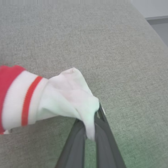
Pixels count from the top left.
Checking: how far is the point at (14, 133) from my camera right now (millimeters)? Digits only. 116
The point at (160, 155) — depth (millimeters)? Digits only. 119
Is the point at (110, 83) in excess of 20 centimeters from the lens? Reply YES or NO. NO.
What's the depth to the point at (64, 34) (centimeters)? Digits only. 17.5
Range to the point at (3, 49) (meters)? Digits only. 0.153
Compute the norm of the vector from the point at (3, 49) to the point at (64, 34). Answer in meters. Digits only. 0.086
